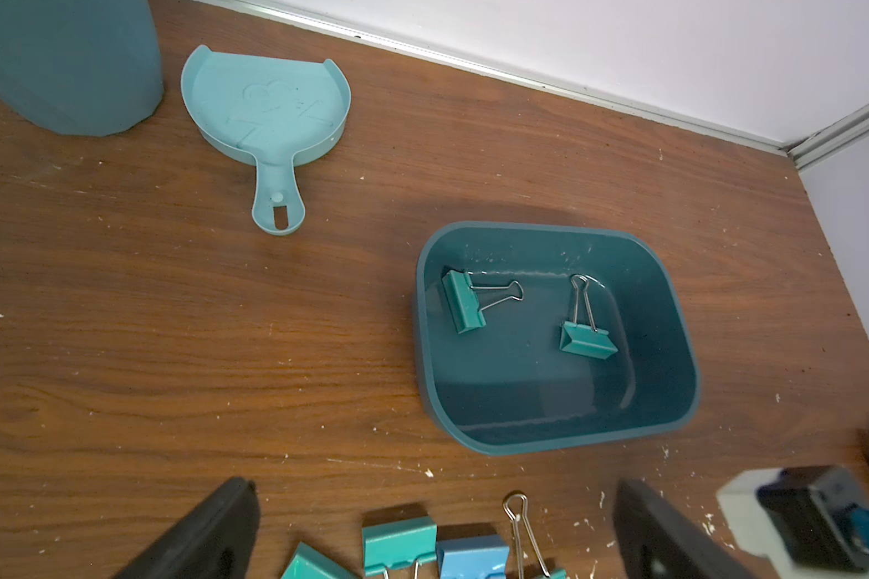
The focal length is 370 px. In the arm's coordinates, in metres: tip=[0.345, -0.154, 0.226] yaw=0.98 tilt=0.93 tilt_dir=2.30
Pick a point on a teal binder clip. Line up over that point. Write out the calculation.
Teal binder clip: pixel (402, 543)
Spot straight below the gripper: (338, 460)
Offset right in the image ≈ 0.047 m
Offset up in the image ≈ -0.049 m
Image right, in the arm's axes = (cos(yaw), sin(yaw)) = (cos(0.98), sin(0.98)) = (0.557, 0.830)
Image up, in the arm's axes = (-sin(yaw), cos(yaw)) = (-0.830, 0.557)
Move = offset right * image right + offset up * image up = 0.047 * (0.557, 0.830) + (-0.049) * (-0.830, 0.557) = (0.067, 0.012) m
New position = tip + move = (0.345, -0.154) + (0.067, 0.012) = (0.412, -0.142) m
Distance to move = sqrt(0.067^2 + 0.012^2) = 0.068 m
Lined up before moving (within 0.02 m)? 0.068 >= 0.02, so no
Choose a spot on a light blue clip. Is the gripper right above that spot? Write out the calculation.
Light blue clip: pixel (471, 557)
Spot straight below the gripper: (338, 460)
Offset right in the image ≈ 0.099 m
Offset up in the image ≈ -0.059 m
Image right, in the arm's axes = (cos(yaw), sin(yaw)) = (cos(0.98), sin(0.98)) = (0.557, 0.830)
Image up, in the arm's axes = (-sin(yaw), cos(yaw)) = (-0.830, 0.557)
Move = offset right * image right + offset up * image up = 0.099 * (0.557, 0.830) + (-0.059) * (-0.830, 0.557) = (0.104, 0.049) m
New position = tip + move = (0.345, -0.154) + (0.104, 0.049) = (0.449, -0.105) m
Distance to move = sqrt(0.104^2 + 0.049^2) = 0.115 m
Lined up (within 0.02 m)? 0.115 >= 0.02, so no
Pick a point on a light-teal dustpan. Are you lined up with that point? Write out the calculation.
Light-teal dustpan: pixel (269, 109)
Spot straight below the gripper: (338, 460)
Offset right in the image ≈ -0.095 m
Offset up in the image ≈ 0.282 m
Image right, in the arm's axes = (cos(yaw), sin(yaw)) = (cos(0.98), sin(0.98)) = (0.557, 0.830)
Image up, in the arm's axes = (-sin(yaw), cos(yaw)) = (-0.830, 0.557)
Move = offset right * image right + offset up * image up = -0.095 * (0.557, 0.830) + 0.282 * (-0.830, 0.557) = (-0.287, 0.078) m
New position = tip + move = (0.345, -0.154) + (-0.287, 0.078) = (0.058, -0.076) m
Distance to move = sqrt((-0.287)^2 + 0.078^2) = 0.297 m
Lined up (within 0.02 m)? 0.297 >= 0.02, so no
